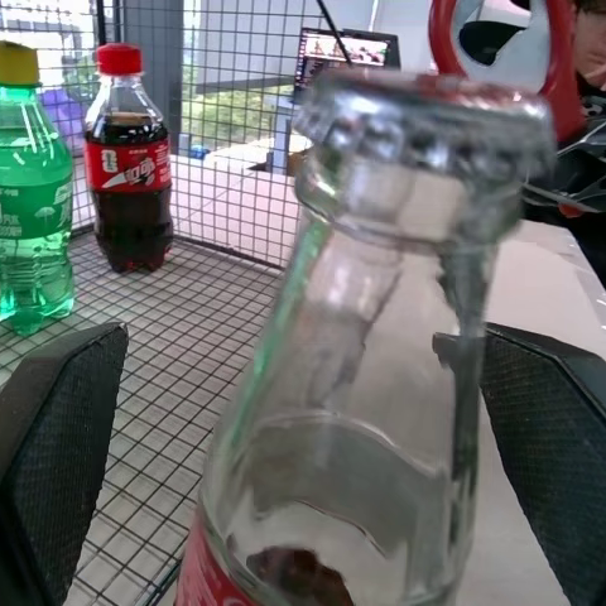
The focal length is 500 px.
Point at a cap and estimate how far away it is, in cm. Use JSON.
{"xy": [8, 63], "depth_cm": 24.0}
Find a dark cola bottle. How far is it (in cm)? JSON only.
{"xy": [125, 131], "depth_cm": 32.9}
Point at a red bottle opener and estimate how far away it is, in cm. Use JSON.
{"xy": [561, 91], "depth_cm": 13.8}
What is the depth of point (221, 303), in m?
0.357
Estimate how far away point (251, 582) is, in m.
0.090
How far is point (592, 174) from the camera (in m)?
0.144
